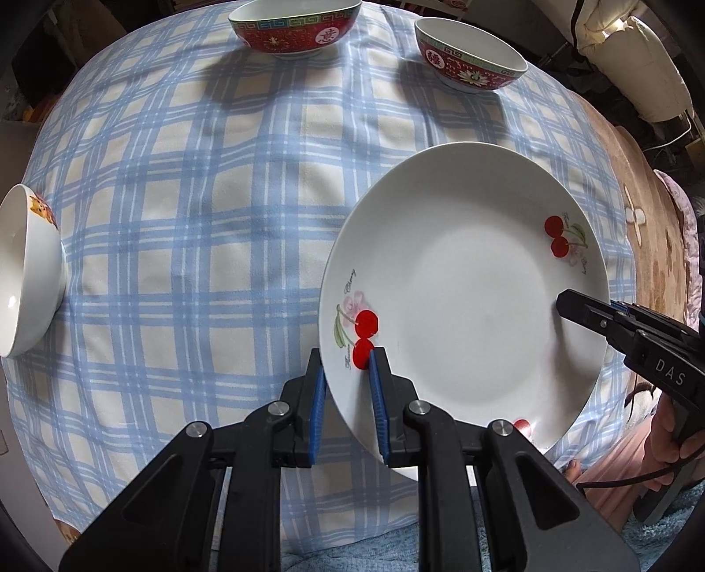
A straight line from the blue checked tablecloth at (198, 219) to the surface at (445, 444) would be eighteen centimetres long.
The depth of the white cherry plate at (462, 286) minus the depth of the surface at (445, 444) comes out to eight centimetres.
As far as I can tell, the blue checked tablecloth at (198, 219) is fifteen centimetres from the camera.
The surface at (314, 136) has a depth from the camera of sixteen centimetres.
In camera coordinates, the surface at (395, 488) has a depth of seventeen centimetres.
